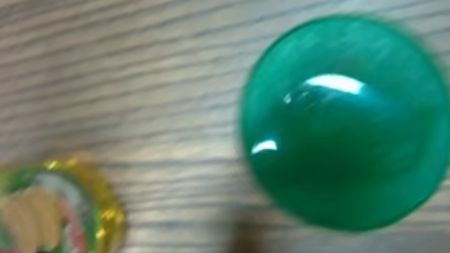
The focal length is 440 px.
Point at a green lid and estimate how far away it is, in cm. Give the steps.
Pixel: (333, 98)
Edge pixels: (347, 16), (347, 230)
Apparent size = 230 − 16 = 214 px
True size ≈ 6.4 cm
Depth = focal length × true size ÷ apparent size = 440 × 6.4 ÷ 214 = 13.2 cm
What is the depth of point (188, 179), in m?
0.220
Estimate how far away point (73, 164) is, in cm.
22.0
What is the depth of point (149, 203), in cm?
22.1
